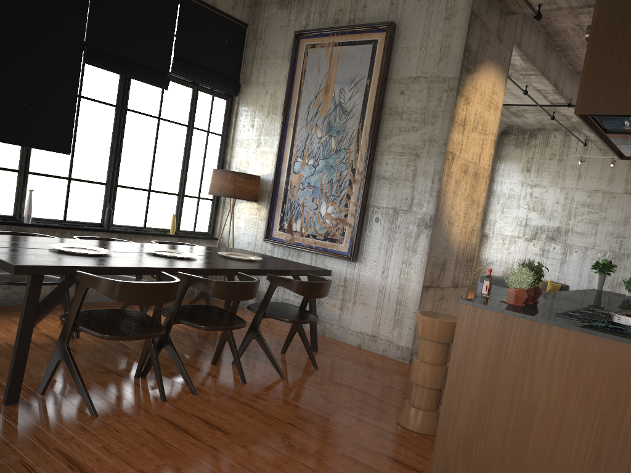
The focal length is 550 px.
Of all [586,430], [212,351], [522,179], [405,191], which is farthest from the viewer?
[522,179]

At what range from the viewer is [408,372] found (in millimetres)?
6341

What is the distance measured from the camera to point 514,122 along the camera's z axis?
1652 cm

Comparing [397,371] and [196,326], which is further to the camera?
[397,371]

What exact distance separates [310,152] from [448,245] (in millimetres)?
2326

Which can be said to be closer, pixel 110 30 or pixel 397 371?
pixel 397 371

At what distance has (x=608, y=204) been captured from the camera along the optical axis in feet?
50.7

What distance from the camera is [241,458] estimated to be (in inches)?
142

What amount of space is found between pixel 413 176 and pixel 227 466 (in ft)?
14.5

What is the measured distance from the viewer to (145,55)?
7342mm

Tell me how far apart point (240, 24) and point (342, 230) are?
377 centimetres

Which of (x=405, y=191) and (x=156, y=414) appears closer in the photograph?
(x=156, y=414)

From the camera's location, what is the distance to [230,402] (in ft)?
14.9

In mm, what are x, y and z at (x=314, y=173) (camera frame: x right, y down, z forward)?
(-13, -1136, 7678)

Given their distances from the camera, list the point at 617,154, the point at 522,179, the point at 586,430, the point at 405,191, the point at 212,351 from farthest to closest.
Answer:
the point at 522,179
the point at 405,191
the point at 212,351
the point at 617,154
the point at 586,430

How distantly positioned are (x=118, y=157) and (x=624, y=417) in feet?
21.4

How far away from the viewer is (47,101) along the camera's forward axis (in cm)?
646

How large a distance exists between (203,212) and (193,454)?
18.4 feet

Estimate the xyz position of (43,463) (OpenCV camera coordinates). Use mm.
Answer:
(-1574, 1212, 3160)

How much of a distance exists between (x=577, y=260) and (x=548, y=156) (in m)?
3.25

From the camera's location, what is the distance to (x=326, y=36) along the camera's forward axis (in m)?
7.63

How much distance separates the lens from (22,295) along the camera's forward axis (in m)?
6.60

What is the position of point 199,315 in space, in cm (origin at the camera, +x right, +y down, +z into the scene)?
(-104, 56, 494)
